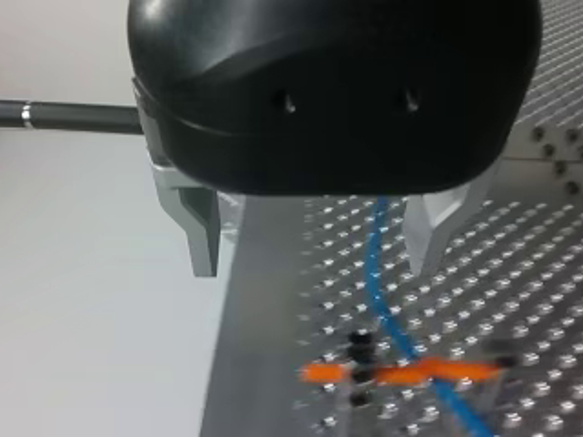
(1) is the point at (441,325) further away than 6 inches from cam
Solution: yes
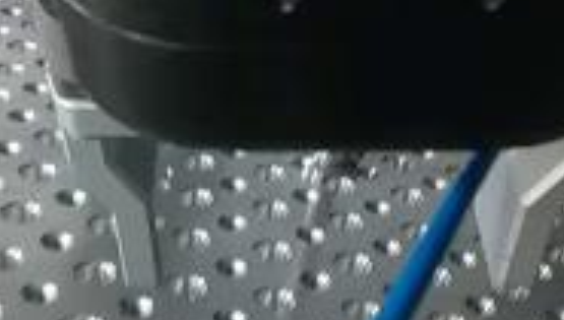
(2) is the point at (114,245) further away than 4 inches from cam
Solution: yes
